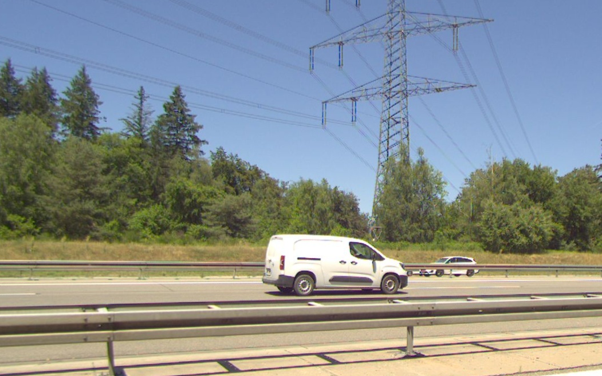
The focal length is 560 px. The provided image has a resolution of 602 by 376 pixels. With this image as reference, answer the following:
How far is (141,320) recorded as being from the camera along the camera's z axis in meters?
6.19

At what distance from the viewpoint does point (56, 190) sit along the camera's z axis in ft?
235

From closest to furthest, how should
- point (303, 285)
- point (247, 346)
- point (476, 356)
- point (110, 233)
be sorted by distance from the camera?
point (476, 356) < point (247, 346) < point (303, 285) < point (110, 233)

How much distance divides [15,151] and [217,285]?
61.9 metres

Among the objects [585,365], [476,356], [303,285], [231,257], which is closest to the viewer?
[585,365]

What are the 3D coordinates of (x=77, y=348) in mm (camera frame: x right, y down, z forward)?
(-2944, 2069, 7704)

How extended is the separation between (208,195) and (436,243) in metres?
30.7

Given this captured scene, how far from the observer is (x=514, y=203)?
76352 millimetres

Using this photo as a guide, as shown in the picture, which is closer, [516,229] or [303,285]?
[303,285]

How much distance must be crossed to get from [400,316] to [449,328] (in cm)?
286

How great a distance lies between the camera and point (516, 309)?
26.1 feet

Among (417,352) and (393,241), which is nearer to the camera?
(417,352)

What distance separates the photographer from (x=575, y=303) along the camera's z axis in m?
9.17

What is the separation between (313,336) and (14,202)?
70.4 m

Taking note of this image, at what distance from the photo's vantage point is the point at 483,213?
75.0m

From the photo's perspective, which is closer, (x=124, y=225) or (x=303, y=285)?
(x=303, y=285)

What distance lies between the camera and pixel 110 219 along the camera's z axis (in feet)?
217

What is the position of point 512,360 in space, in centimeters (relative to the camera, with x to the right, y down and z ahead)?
(276, 214, 692)

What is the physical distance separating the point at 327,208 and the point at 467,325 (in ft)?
223

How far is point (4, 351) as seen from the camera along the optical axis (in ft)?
24.9

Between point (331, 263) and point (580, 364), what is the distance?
10935mm

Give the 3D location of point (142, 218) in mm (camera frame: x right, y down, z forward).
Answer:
(-21064, 4217, 78862)

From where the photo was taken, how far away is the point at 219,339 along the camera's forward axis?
8.56m
